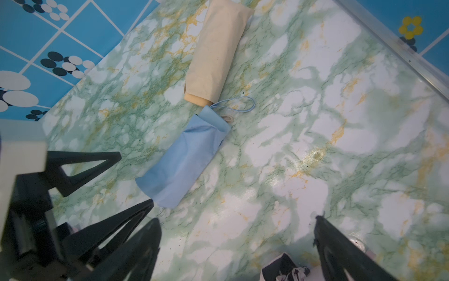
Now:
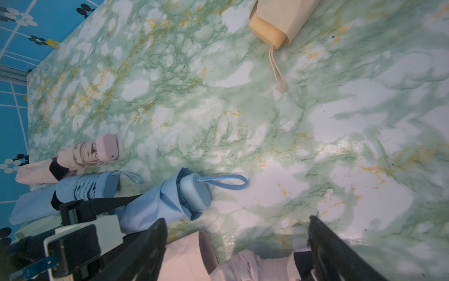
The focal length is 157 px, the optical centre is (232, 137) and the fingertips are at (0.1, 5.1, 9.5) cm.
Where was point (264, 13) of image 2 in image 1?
[191, 90]
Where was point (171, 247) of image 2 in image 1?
out of view
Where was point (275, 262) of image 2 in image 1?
out of view
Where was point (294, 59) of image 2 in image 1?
[223, 113]
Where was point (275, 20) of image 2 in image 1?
[199, 93]
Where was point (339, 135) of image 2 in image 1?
[269, 157]
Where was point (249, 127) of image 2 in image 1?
[204, 173]
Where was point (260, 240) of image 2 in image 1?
[239, 273]
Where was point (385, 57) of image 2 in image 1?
[277, 98]
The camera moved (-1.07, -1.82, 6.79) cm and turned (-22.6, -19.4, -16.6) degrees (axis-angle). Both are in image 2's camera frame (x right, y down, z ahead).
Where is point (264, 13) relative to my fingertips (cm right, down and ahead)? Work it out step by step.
Match in image 1: (191, 90)
Lens distortion: small, but non-square pixels can throw off triangulation
Depth: about 19.0 cm
Right of the camera: about 3.7 cm
Down from the camera: about -14.0 cm
From the fingertips = (right, down, depth) - fingertips = (3.7, -14.0, 19.0) - (0.1, 5.1, 9.5) = (3.6, -19.1, 9.5) cm
Between the fingers? no
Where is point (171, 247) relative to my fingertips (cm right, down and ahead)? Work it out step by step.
Match in image 1: out of view, so can't triangulate
Depth: about 23.2 cm
Right of the camera: about -9.1 cm
Down from the camera: about 15.1 cm
From the fingertips = (right, down, depth) - fingertips = (-9.1, 15.1, 23.2) - (0.1, 5.1, 9.5) = (-9.2, 10.0, 13.7) cm
Between the fingers? no
